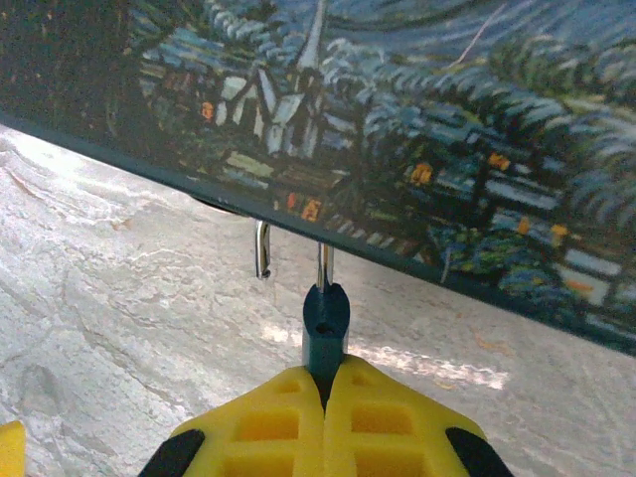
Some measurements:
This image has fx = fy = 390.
Where along the depth axis is the spot at 493,409, counting from the camera?
a. 1.2 in
b. 10.1 in
c. 5.0 in
d. 2.5 in
c.
Where along the depth axis is the spot at 412,371, counting from the camera?
a. 10.4 in
b. 20.3 in
c. 2.7 in
d. 5.3 in
d.
Where along the depth axis is the spot at 158,241, counting from the camera?
a. 2.2 in
b. 6.4 in
c. 3.1 in
d. 4.5 in
b.
Where along the depth axis is the spot at 134,344, counting from the camera?
a. 12.2 in
b. 6.9 in
b.
Where along the depth axis is the spot at 576,407, counting from the camera?
a. 10.2 in
b. 2.2 in
c. 1.0 in
d. 4.7 in
d.
